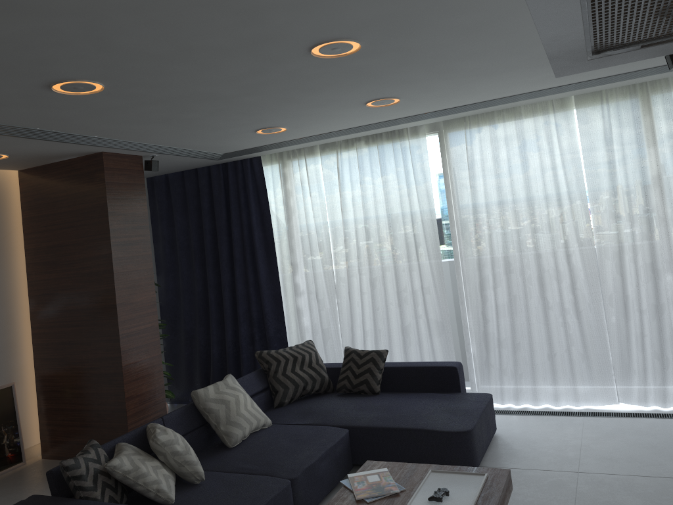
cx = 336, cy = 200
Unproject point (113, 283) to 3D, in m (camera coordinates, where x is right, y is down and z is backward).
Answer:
(-1.82, 0.67, -4.74)

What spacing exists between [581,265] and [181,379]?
4370 millimetres

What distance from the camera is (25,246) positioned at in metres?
5.19

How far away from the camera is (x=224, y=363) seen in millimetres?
6298

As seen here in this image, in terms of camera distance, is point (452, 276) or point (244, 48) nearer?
point (244, 48)

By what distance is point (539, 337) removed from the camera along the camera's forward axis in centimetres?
495

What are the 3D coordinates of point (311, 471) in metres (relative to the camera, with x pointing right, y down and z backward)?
(-0.15, 1.63, -3.49)

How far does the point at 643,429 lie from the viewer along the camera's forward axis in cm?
417

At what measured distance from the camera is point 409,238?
547 cm

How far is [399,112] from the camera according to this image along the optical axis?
461 centimetres

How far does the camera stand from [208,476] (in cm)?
344

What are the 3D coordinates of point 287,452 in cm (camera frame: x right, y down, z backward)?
(-31, 159, -366)

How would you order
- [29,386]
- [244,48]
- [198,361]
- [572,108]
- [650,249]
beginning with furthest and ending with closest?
[198,361]
[29,386]
[572,108]
[650,249]
[244,48]

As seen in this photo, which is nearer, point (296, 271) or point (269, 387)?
point (269, 387)

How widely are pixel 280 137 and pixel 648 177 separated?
119 inches

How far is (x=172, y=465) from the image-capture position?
3.29 m

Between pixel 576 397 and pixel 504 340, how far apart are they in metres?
0.71

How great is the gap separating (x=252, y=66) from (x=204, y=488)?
2332 millimetres

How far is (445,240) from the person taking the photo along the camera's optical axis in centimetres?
542

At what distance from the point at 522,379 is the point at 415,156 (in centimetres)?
217

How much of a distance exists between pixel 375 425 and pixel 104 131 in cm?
279

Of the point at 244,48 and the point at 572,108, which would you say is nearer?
the point at 244,48

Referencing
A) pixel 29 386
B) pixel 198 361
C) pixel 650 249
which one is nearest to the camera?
pixel 650 249
